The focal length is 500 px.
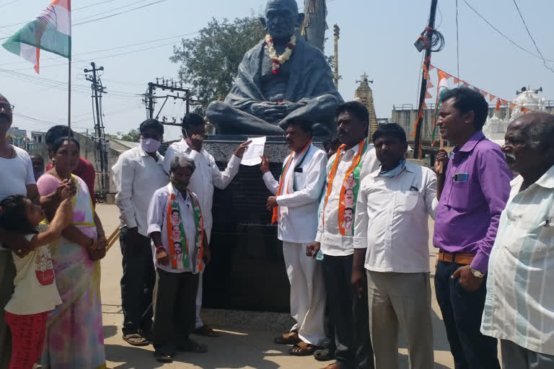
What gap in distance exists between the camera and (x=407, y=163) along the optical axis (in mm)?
3146

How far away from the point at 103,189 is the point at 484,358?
76.8 ft

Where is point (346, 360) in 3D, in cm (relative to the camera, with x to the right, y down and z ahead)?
(50, 127, 357)

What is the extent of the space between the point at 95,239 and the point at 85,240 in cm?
11

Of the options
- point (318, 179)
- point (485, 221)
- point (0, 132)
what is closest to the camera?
point (485, 221)

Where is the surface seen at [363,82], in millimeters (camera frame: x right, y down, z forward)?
(5557, -6580, 32094)

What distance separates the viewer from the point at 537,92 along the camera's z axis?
19.8 meters

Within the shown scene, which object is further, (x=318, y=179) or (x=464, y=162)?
(x=318, y=179)

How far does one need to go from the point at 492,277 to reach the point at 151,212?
8.58ft

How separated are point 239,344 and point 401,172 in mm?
2142

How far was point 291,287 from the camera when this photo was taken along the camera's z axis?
167 inches

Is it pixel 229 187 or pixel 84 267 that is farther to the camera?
pixel 229 187

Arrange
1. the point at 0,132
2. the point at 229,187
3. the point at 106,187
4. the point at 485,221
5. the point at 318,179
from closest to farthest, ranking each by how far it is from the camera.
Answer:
the point at 485,221, the point at 0,132, the point at 318,179, the point at 229,187, the point at 106,187

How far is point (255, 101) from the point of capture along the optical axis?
551cm

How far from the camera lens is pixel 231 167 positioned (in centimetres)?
457

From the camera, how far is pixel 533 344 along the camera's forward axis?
1.97m

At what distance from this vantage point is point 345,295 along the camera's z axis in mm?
3648

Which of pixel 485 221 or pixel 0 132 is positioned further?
pixel 0 132

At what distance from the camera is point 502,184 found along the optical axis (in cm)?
248

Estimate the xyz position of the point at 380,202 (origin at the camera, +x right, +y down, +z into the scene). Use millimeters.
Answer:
(638, 109, 3070)

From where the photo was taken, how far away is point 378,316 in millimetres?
3062

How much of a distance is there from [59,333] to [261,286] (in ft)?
6.21

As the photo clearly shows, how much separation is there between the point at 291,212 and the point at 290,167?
0.39m
